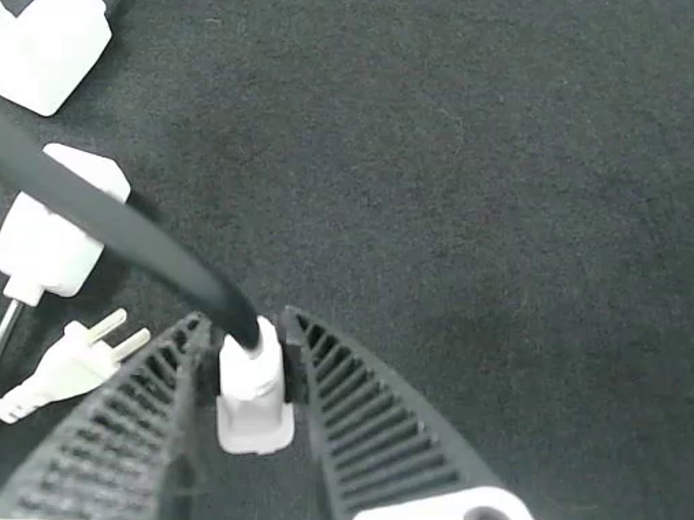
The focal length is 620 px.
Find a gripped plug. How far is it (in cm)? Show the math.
Location: (255, 403)
Edges: (219, 385), (284, 385)
Span in the image = 284 - 219 = 65 px
Actual span ≈ 1.2 cm
Distance = focal length · actual span / span in the image = 620 · 1.2 / 65 = 11.4 cm
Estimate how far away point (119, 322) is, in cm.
19.8
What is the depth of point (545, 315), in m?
0.204
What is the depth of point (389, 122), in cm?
23.9
